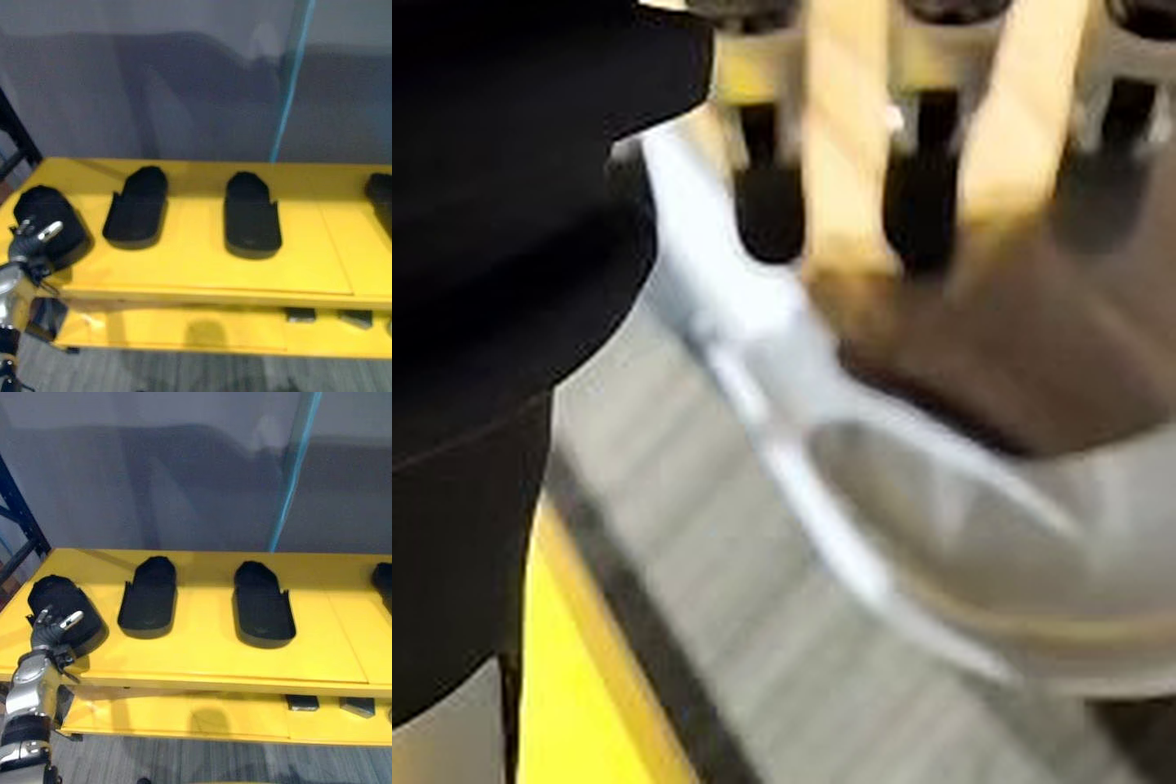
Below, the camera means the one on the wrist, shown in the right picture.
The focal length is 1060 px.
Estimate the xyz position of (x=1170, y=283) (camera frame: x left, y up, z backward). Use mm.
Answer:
(-52, 14, -140)

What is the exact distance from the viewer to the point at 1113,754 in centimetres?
58.4

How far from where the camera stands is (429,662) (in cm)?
8.0

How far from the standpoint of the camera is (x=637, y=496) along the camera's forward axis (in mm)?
852

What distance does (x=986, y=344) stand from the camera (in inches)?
5.64

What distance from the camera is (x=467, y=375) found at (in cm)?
6.2

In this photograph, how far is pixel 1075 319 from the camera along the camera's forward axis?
13.9 centimetres

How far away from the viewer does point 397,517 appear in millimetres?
70

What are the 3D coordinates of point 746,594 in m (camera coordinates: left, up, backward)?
(0.022, -0.144, -0.762)

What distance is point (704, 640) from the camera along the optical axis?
30.14 inches

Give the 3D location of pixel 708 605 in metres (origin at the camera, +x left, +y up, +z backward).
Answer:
(0.050, -0.154, -0.777)

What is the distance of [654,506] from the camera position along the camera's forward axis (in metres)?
0.837
